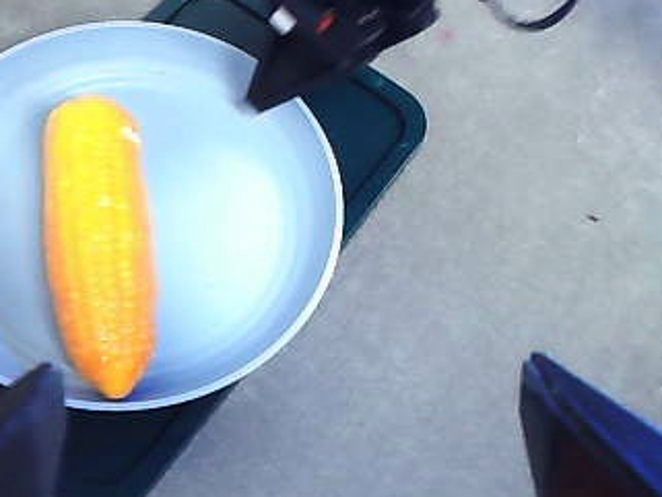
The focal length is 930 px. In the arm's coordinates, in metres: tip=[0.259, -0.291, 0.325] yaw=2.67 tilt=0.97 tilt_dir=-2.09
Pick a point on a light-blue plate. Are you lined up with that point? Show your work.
Light-blue plate: pixel (250, 201)
Going straight down, the gripper lands: below the image
Offset right in the image ≈ -0.005 m
Offset up in the image ≈ 0.207 m
Image right, in the arm's axes = (cos(yaw), sin(yaw)) = (cos(2.67), sin(2.67)) = (-0.891, 0.454)
Image up, in the arm's axes = (-sin(yaw), cos(yaw)) = (-0.454, -0.891)
Move = offset right * image right + offset up * image up = -0.005 * (-0.891, 0.454) + 0.207 * (-0.454, -0.891) = (-0.090, -0.187) m
New position = tip + move = (0.259, -0.291) + (-0.090, -0.187) = (0.169, -0.478) m
Distance to move = sqrt((-0.090)^2 + (-0.187)^2) = 0.208 m
Lined up (within 0.02 m)? 0.208 >= 0.02, so no
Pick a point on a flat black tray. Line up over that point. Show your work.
Flat black tray: pixel (374, 106)
Going straight down, the gripper lands: below the image
Offset right in the image ≈ 0.062 m
Offset up in the image ≈ 0.274 m
Image right, in the arm's axes = (cos(yaw), sin(yaw)) = (cos(2.67), sin(2.67)) = (-0.891, 0.454)
Image up, in the arm's axes = (-sin(yaw), cos(yaw)) = (-0.454, -0.891)
Move = offset right * image right + offset up * image up = 0.062 * (-0.891, 0.454) + 0.274 * (-0.454, -0.891) = (-0.180, -0.216) m
New position = tip + move = (0.259, -0.291) + (-0.180, -0.216) = (0.079, -0.507) m
Distance to move = sqrt((-0.180)^2 + (-0.216)^2) = 0.281 m
Lined up before moving (within 0.02 m)? 0.281 >= 0.02, so no
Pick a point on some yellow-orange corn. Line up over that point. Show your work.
Yellow-orange corn: pixel (100, 244)
Going straight down, the gripper lands: below the image
Offset right in the image ≈ -0.071 m
Offset up in the image ≈ 0.161 m
Image right, in the arm's axes = (cos(yaw), sin(yaw)) = (cos(2.67), sin(2.67)) = (-0.891, 0.454)
Image up, in the arm's axes = (-sin(yaw), cos(yaw)) = (-0.454, -0.891)
Move = offset right * image right + offset up * image up = -0.071 * (-0.891, 0.454) + 0.161 * (-0.454, -0.891) = (-0.010, -0.176) m
New position = tip + move = (0.259, -0.291) + (-0.010, -0.176) = (0.249, -0.467) m
Distance to move = sqrt((-0.010)^2 + (-0.176)^2) = 0.176 m
Lined up before moving (within 0.02 m)? 0.176 >= 0.02, so no
